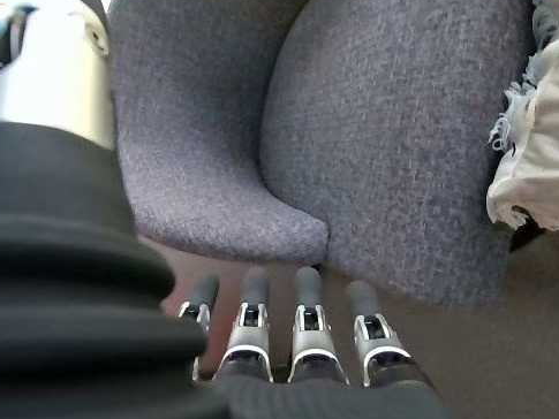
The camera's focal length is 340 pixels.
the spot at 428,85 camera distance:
17 inches.
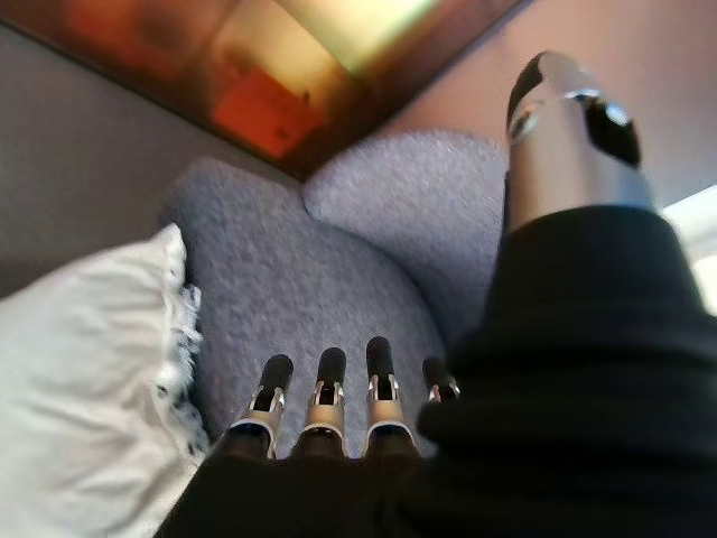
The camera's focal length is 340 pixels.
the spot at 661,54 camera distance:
31 inches.
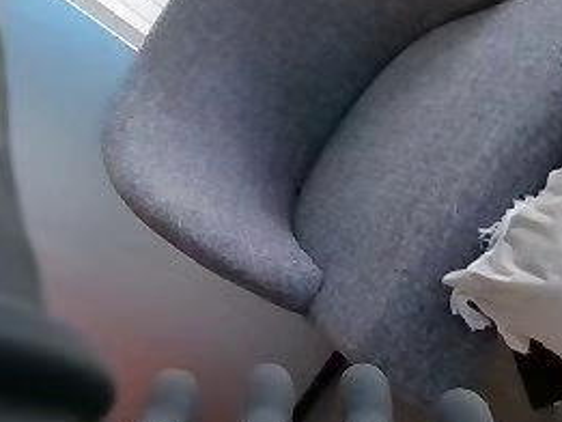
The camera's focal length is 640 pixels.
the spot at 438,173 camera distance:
32 inches.
